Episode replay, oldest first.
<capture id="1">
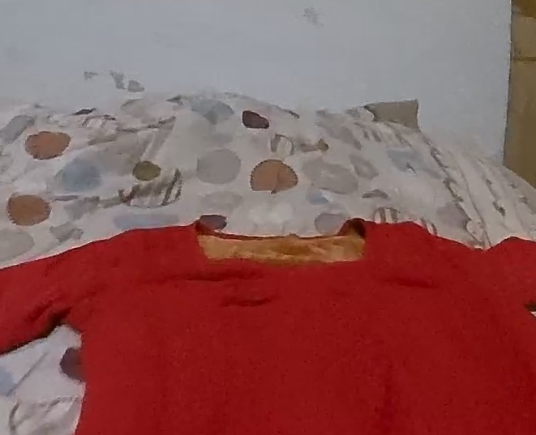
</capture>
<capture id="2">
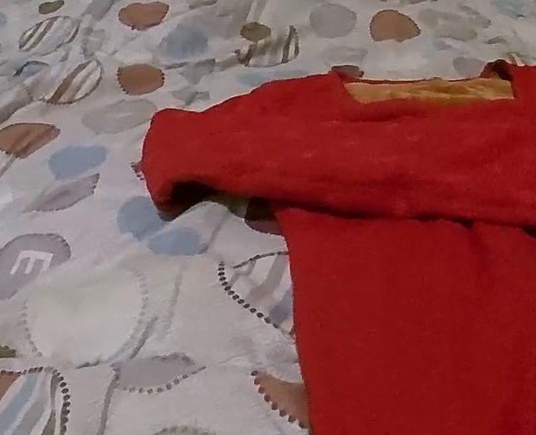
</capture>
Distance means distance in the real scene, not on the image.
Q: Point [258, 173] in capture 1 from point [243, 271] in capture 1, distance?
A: Approximately 26.5 centimetres.
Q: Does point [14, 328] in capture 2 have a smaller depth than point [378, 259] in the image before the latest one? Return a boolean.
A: True
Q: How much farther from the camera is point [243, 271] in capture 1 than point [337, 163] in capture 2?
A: 16.2 centimetres.
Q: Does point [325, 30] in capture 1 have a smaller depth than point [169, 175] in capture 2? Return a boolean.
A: False
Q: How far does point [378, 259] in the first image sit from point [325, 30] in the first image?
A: Approximately 121.4 centimetres.
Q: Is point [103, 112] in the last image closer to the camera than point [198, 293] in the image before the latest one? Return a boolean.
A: False
